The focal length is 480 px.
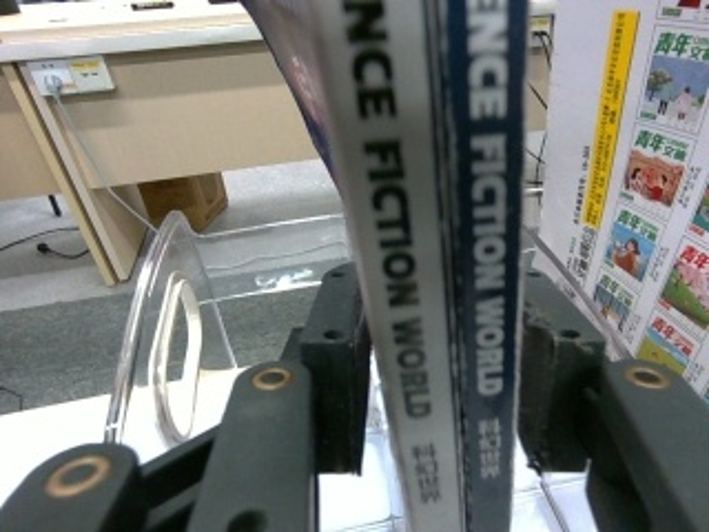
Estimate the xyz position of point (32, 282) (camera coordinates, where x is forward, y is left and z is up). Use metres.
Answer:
(1.623, 1.037, -0.054)

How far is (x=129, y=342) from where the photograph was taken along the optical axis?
0.15 metres

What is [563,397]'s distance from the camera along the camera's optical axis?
0.07 metres

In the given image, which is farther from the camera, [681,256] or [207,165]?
[207,165]

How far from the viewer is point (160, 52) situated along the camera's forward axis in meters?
1.22

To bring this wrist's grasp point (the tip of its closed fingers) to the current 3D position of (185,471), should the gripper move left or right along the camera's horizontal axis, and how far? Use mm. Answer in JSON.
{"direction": "left", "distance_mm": 42}

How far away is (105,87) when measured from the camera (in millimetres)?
1241

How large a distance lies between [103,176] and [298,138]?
1.805 ft

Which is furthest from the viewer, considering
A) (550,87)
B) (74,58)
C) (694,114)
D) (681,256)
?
(74,58)

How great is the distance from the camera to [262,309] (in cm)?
142.7

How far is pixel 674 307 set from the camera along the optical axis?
0.19m

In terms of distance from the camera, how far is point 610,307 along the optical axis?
225 millimetres

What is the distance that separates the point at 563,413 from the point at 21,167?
1580 mm

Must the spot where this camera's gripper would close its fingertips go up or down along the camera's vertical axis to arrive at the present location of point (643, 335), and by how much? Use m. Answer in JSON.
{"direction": "down", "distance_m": 0.025}

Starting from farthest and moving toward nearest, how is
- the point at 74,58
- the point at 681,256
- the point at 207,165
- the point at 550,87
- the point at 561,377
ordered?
the point at 207,165, the point at 74,58, the point at 550,87, the point at 681,256, the point at 561,377

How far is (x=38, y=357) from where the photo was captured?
4.359 feet

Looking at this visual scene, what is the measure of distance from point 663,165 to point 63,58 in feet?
4.51

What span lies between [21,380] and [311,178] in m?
1.27

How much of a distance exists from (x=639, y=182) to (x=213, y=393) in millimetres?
275

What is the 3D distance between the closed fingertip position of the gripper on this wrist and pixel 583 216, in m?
0.15

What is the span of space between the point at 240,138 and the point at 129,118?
0.923 feet

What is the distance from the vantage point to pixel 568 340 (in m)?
0.07

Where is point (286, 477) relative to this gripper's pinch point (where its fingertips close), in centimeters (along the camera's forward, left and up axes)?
(-5.8, 2.7, -1.6)

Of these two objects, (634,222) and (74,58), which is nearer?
(634,222)

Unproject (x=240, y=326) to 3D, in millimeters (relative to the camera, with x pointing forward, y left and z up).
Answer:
(1369, 315, -170)

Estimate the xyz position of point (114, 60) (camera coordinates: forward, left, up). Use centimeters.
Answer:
(121.2, 58.4, 50.2)
